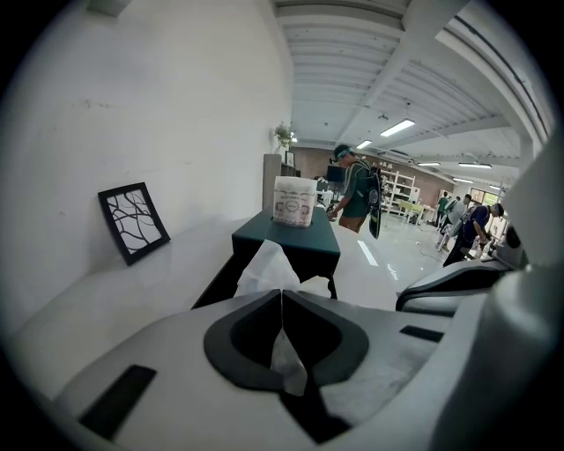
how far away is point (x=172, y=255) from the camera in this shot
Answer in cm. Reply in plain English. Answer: Looking through the camera, point (x=172, y=255) is about 22.2 centimetres away.
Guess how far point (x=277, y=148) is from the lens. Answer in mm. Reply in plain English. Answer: The distance from the camera to point (x=277, y=148) is 1048 millimetres.
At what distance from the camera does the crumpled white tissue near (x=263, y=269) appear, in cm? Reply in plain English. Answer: The distance from the camera to the crumpled white tissue near (x=263, y=269) is 12.6 centimetres.
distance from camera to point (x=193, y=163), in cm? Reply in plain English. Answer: The distance from the camera to point (x=193, y=163) is 35.4 centimetres.
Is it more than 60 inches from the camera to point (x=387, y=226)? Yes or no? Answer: Yes.
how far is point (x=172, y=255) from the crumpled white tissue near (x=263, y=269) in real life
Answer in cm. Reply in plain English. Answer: The distance separating the crumpled white tissue near (x=263, y=269) and point (x=172, y=255) is roughly 22.6 centimetres.
